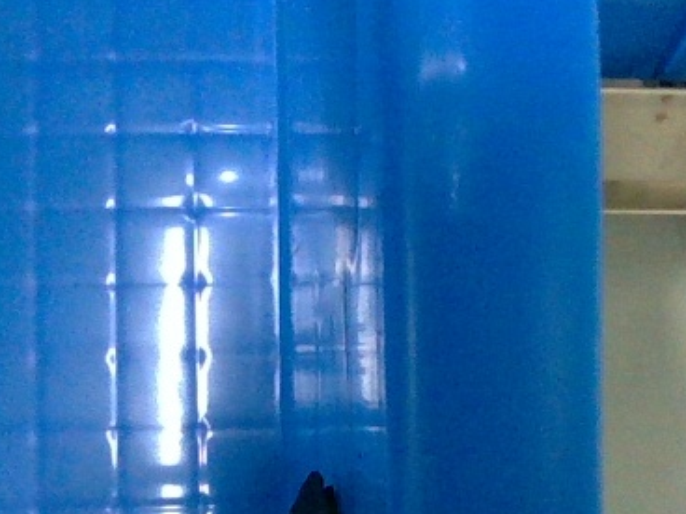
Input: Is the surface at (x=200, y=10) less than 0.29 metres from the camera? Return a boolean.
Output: True
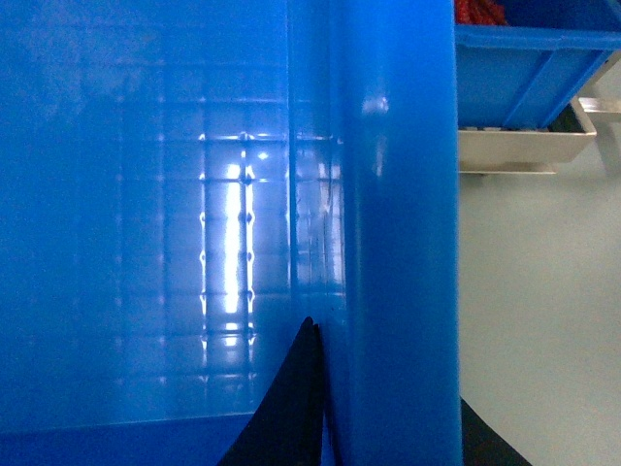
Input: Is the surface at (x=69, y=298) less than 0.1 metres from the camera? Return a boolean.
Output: False
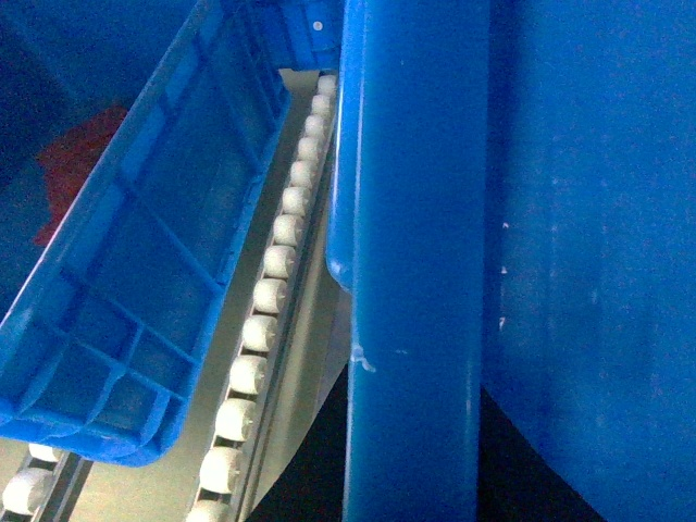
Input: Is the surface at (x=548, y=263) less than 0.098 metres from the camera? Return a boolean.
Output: False
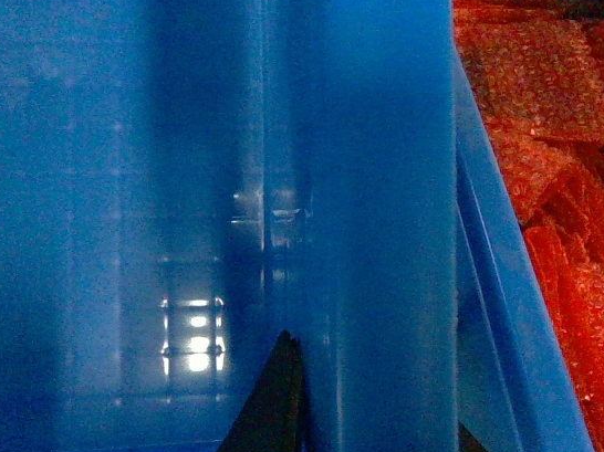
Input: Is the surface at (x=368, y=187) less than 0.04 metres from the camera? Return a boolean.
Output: False
